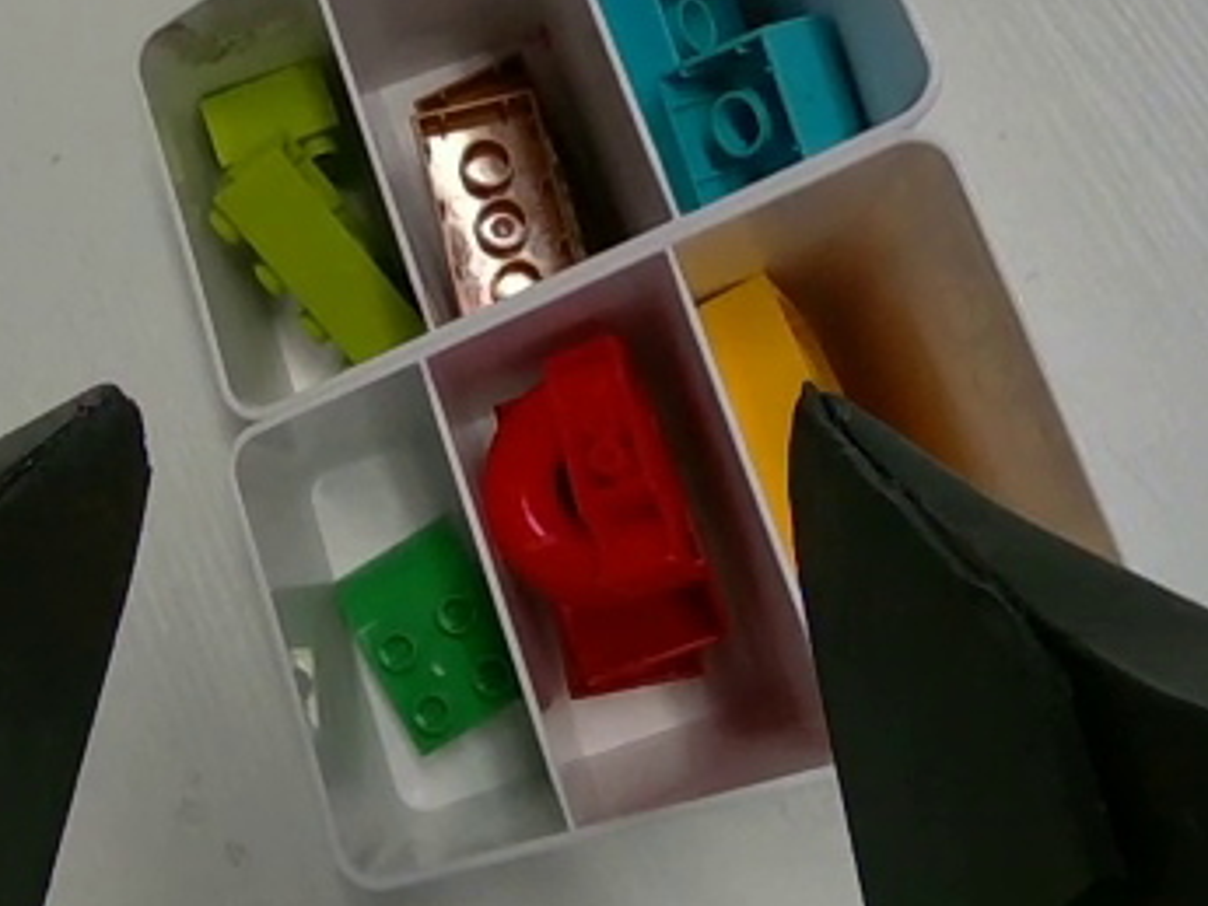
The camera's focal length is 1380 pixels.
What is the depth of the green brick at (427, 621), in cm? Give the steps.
Real size ≈ 4.7 cm
Endpoints: (389, 550), (482, 722)
Apparent size = sqrt((482 - 389)^2 + (722 - 550)^2) = 196 px
Distance from the camera = focal length * real size / apparent size = 1380 * 4.7 / 196 = 33.1 cm
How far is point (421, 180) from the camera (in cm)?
36.4
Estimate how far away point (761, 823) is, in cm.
33.0
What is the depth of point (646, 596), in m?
0.280
